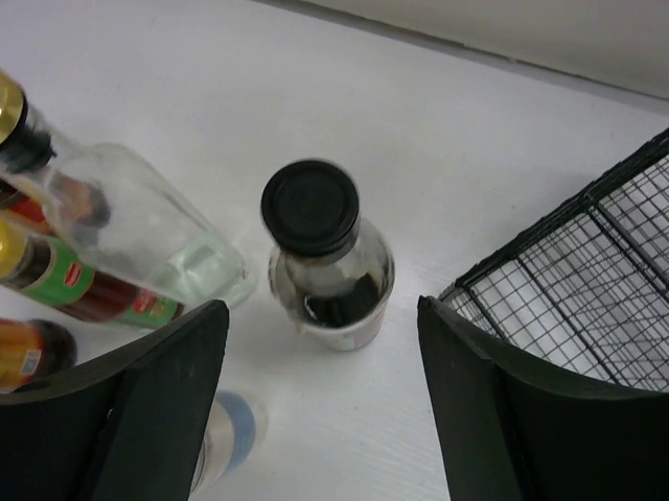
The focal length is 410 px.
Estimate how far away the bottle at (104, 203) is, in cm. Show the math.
Physical size: about 5.5 cm
Endpoints: (66, 242), (146, 161)
Size in pixels = sqrt((146 - 66)^2 + (242 - 161)^2) = 114 px
Depth = focal length * physical size / size in pixels = 410 * 5.5 / 114 = 19.8 cm
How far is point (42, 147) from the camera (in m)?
0.149
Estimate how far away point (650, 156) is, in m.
0.323
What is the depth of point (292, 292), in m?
0.197
